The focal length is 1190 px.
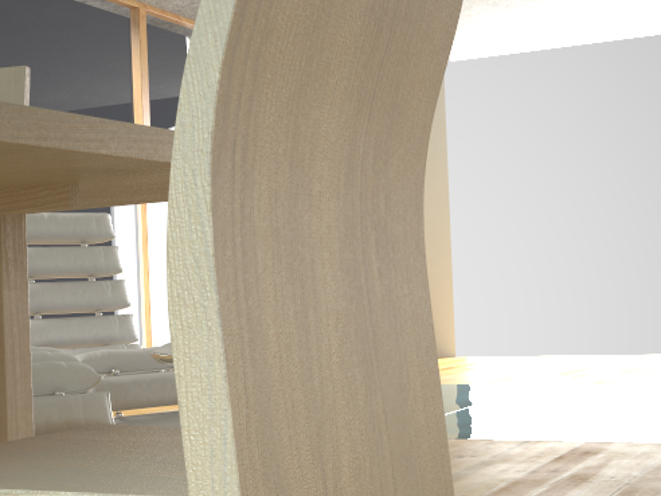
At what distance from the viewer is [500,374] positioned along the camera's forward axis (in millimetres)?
7745

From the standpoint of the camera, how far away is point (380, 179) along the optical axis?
3.44 ft

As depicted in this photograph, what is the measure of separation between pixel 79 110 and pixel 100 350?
8.00ft

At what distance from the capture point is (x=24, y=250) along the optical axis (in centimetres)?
173

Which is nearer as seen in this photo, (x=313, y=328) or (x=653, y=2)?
(x=313, y=328)

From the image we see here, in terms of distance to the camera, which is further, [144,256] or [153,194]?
[144,256]

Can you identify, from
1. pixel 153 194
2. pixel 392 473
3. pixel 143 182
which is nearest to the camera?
pixel 392 473

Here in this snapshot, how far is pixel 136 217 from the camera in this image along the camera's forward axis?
7400mm

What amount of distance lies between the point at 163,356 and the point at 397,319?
9.99ft

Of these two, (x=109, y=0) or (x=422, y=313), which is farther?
(x=109, y=0)

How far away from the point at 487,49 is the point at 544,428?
5252 millimetres

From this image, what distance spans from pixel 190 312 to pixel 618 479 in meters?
2.86

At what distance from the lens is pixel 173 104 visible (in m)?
7.85

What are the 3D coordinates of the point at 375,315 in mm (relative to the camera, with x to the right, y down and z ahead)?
(39, 58, 1019)

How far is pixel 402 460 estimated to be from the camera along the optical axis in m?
1.02

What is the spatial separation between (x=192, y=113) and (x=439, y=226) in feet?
30.0

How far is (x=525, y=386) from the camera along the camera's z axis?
6739 millimetres

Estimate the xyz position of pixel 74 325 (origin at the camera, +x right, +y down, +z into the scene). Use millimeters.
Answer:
(-1056, 322, 4904)

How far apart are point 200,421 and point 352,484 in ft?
0.58

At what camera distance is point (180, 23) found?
7.98 metres

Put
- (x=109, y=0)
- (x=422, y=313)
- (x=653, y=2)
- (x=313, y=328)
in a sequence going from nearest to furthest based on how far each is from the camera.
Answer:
(x=313, y=328)
(x=422, y=313)
(x=109, y=0)
(x=653, y=2)

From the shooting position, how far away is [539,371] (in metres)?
7.85

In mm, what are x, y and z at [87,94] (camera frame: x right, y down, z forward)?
(-1428, -901, 7030)
